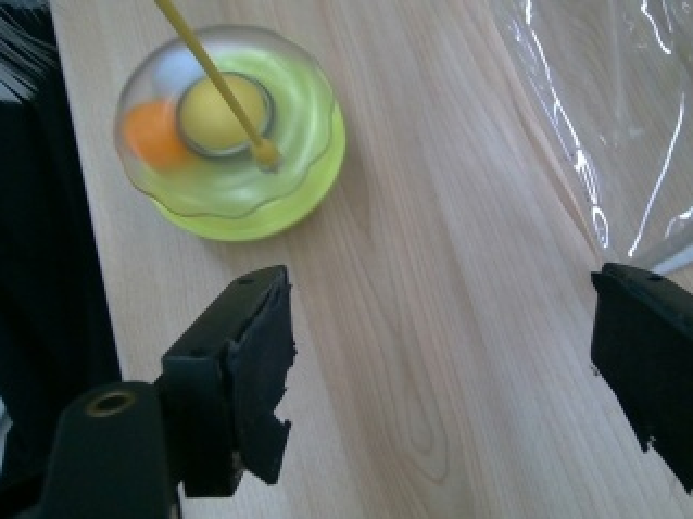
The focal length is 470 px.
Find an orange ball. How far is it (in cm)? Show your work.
Position in the image: (148, 124)
Edges: (129, 146), (176, 130)
Apparent span = sqrt((176 - 129)^2 + (146 - 130)^2) = 50 px
Physical span ≈ 1.9 cm
Distance = focal length * physical span / apparent span = 470 * 1.9 / 50 = 17.9 cm
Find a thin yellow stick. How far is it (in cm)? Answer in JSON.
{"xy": [263, 150], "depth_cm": 16.7}
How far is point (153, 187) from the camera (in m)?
0.171
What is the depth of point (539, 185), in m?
0.247
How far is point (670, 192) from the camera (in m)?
0.254
